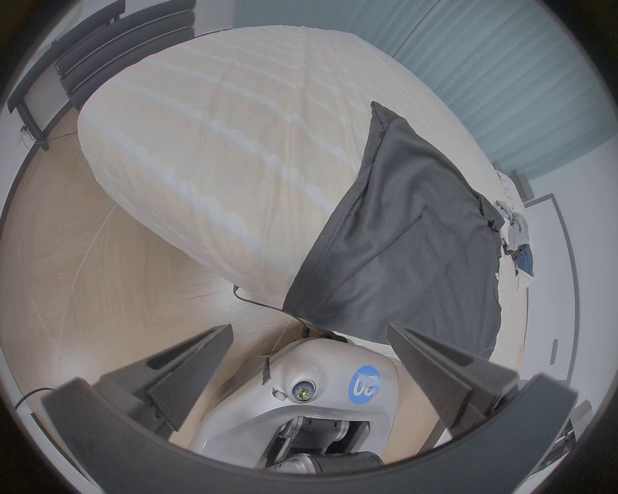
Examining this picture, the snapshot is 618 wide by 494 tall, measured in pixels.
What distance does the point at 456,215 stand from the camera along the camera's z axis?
255 millimetres

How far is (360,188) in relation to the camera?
0.178m

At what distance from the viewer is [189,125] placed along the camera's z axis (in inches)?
5.21

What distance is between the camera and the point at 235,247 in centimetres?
14.4

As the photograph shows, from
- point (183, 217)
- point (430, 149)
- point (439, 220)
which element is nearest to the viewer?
point (183, 217)

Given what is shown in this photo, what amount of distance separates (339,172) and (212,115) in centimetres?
16.4

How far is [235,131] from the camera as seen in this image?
149 mm

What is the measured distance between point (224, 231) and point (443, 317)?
29.8cm

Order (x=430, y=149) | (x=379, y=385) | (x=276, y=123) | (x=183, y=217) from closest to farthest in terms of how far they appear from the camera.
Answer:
(x=183, y=217)
(x=276, y=123)
(x=430, y=149)
(x=379, y=385)

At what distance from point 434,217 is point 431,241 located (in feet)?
0.149

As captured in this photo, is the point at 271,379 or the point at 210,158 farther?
the point at 271,379

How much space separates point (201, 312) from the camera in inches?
17.12

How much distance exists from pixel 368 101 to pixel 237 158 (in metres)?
0.290

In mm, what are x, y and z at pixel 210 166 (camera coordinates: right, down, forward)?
(-93, -76, 135)

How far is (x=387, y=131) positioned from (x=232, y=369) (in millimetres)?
709

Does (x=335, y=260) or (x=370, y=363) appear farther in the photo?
(x=370, y=363)

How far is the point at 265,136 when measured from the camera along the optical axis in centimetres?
16.0

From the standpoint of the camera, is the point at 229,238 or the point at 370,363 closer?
the point at 229,238

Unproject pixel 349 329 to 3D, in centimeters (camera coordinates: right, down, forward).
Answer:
(4.4, 9.0, 16.6)

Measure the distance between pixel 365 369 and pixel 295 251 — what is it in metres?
0.351

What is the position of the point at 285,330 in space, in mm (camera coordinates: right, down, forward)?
(-75, 274, 502)

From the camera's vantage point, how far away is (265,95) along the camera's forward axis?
17.3cm

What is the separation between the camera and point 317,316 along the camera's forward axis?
0.160 meters
